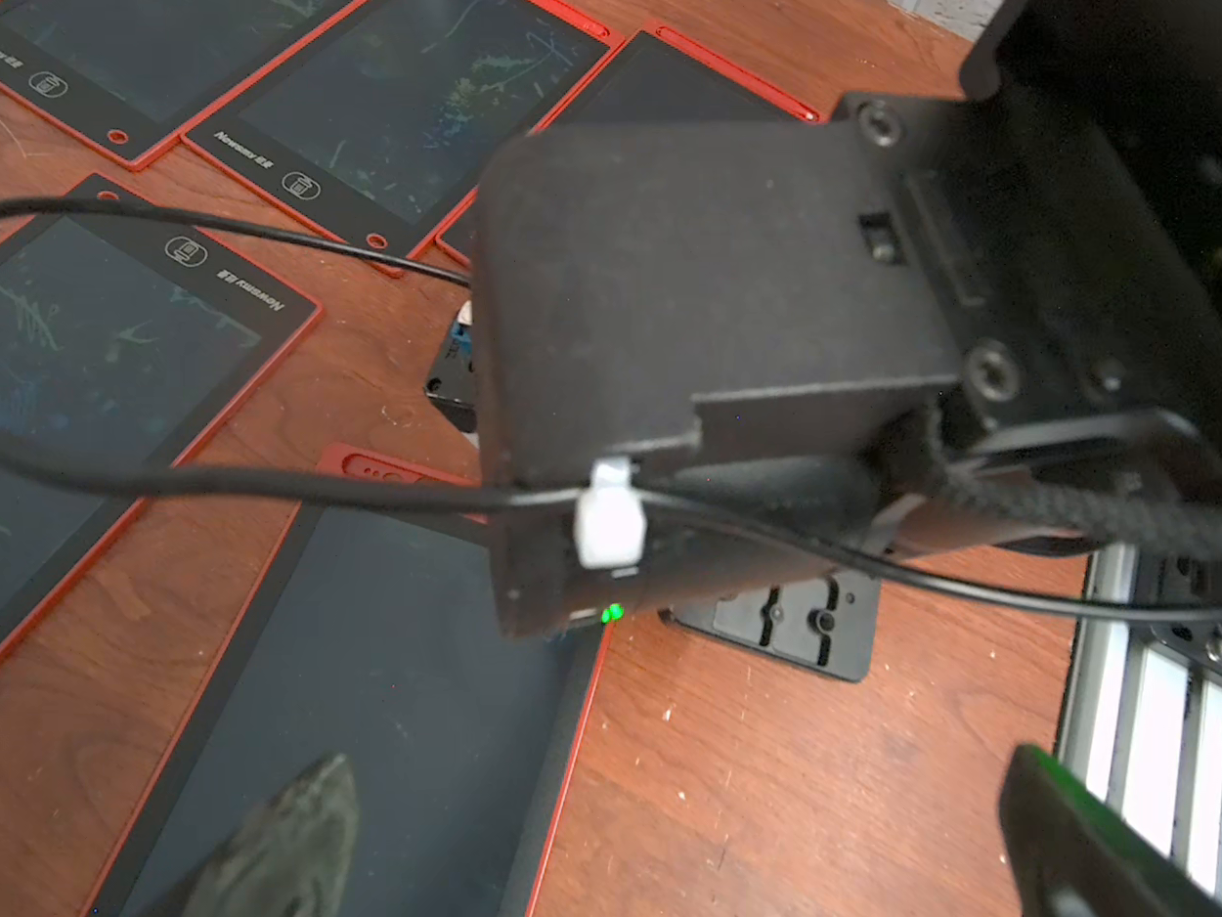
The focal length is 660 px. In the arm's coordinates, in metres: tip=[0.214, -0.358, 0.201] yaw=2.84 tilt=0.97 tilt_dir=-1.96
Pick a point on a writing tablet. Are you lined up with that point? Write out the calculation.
Writing tablet: pixel (363, 132)
Going straight down, the gripper lands at: (628, 770)
Error right in the image ≈ -0.159 m
Error up in the image ≈ 0.290 m
Image right, in the arm's axes = (cos(yaw), sin(yaw)) = (cos(2.84), sin(2.84)) = (-0.955, 0.297)
Image up, in the arm's axes = (-sin(yaw), cos(yaw)) = (-0.297, -0.955)
Move = error right × image right + error up × image up = -0.159 × (-0.955, 0.297) + 0.290 × (-0.297, -0.955) = (0.066, -0.324) m
Target = tip + move = (0.214, -0.358) + (0.066, -0.324) = (0.280, -0.682) m
Distance to move = √(0.066² + (-0.324)²) = 0.331 m
Lined up (within 0.02 m)? 0.331 ≥ 0.02, so no
